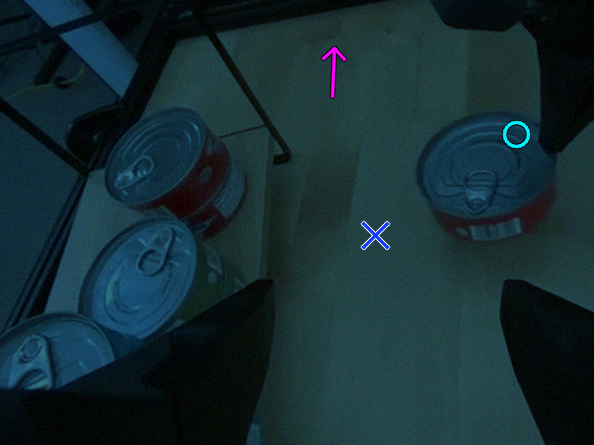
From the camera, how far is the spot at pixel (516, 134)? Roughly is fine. approx. 0.27 m
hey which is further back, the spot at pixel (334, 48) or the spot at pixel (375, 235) the spot at pixel (334, 48)
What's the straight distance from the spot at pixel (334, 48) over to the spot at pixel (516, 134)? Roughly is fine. approx. 0.28 m
